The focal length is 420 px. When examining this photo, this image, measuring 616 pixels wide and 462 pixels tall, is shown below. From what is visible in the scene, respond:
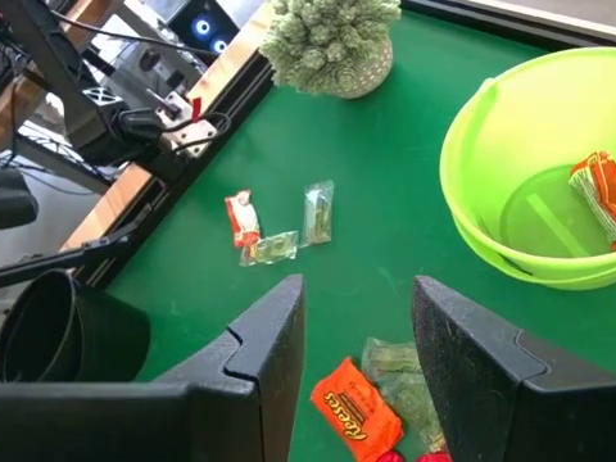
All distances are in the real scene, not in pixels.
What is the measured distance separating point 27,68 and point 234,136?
1128 millimetres

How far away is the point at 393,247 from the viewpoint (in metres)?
0.405

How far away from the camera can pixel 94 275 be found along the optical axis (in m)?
0.646

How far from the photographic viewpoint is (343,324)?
403mm

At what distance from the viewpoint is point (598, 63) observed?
0.826 feet

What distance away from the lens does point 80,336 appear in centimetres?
45.8

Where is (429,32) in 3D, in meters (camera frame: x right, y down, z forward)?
(0.145, -0.237, 0.489)

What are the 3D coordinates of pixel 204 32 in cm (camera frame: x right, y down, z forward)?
(-47.2, -90.9, 192.3)

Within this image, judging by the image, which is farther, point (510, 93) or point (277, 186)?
point (277, 186)

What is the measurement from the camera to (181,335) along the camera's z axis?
520 mm

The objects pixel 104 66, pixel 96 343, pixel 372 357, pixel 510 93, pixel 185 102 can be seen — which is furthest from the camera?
pixel 104 66

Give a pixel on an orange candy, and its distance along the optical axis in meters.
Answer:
(615,199), 0.293 meters

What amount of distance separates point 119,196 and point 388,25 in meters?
0.527

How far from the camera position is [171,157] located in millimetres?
602

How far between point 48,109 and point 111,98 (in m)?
1.264

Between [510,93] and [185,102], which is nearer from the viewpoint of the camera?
[510,93]

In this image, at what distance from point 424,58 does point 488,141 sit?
21.7cm

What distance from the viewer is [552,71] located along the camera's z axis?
0.269 metres
